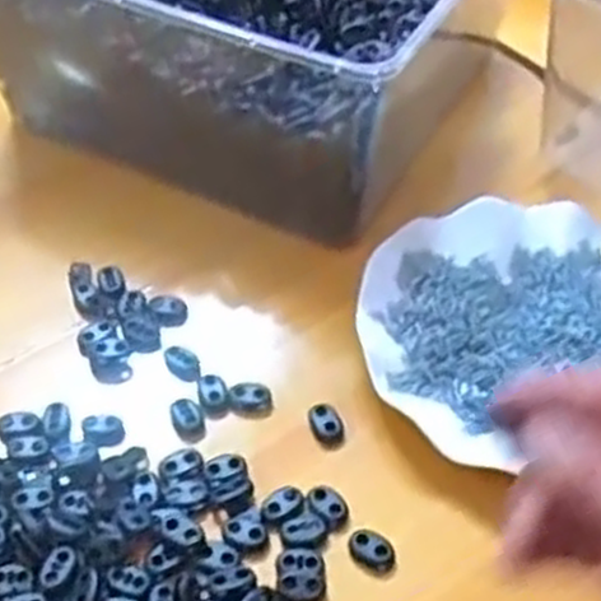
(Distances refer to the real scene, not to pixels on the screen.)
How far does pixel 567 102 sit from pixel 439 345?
0.249m

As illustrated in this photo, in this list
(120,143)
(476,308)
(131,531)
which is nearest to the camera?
(131,531)

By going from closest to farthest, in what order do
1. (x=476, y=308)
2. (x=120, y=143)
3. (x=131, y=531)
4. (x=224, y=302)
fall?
(x=131, y=531) → (x=476, y=308) → (x=120, y=143) → (x=224, y=302)

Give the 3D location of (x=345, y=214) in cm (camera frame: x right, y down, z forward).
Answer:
(2.6, -5.0, 57.8)

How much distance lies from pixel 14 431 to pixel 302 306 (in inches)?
8.26

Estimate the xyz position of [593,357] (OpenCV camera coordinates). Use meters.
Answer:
(0.152, 0.029, 0.524)

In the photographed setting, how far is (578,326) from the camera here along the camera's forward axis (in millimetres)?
536

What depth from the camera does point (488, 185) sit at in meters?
0.705

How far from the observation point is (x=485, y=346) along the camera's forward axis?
1.725 ft

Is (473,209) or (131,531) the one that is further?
(473,209)

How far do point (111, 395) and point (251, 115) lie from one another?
0.595 feet

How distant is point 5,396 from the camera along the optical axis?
601 mm

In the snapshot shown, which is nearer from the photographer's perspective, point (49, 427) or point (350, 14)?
point (49, 427)

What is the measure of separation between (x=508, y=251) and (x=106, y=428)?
24.5cm

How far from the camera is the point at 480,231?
0.577 metres

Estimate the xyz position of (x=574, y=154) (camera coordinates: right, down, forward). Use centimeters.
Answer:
(17.2, -9.1, 63.0)

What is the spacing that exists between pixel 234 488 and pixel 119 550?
61mm

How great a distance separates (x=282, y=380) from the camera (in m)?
0.600

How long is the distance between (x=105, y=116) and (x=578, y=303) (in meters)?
0.292

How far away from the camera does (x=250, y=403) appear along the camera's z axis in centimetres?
50.9

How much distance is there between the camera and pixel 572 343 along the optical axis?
530 mm

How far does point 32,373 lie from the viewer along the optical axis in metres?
0.618

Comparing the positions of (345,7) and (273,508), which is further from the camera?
(345,7)
